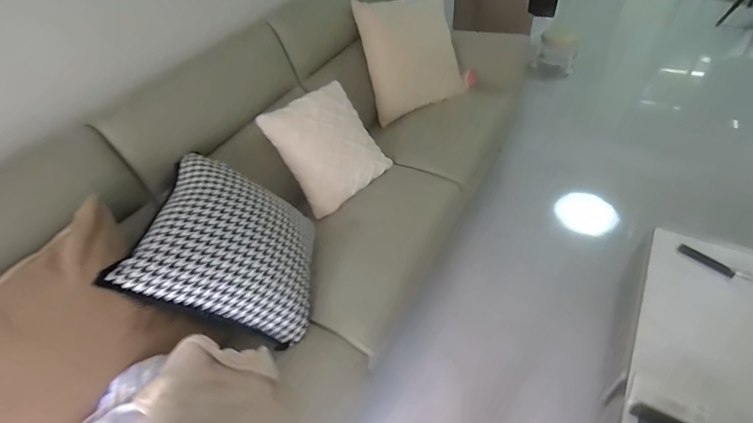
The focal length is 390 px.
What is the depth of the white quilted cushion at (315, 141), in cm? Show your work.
Edges: (294, 99), (354, 195)
Physical size ≈ 41.1 cm
Size in pixels = sqrt((354 - 294)^2 + (195 - 99)^2) = 113 px
Depth = focal length * physical size / size in pixels = 390 * 41.1 / 113 = 141.8 cm
